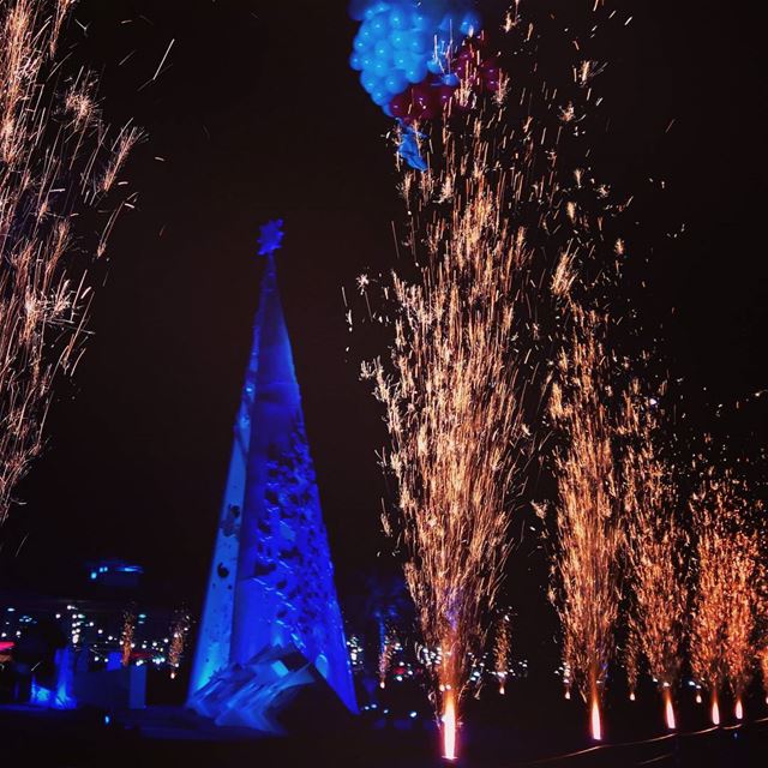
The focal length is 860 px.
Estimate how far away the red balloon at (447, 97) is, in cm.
1242.2
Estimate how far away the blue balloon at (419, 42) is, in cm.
1094.5
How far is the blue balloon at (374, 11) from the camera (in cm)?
1108.6
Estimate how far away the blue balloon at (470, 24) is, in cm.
1125.8
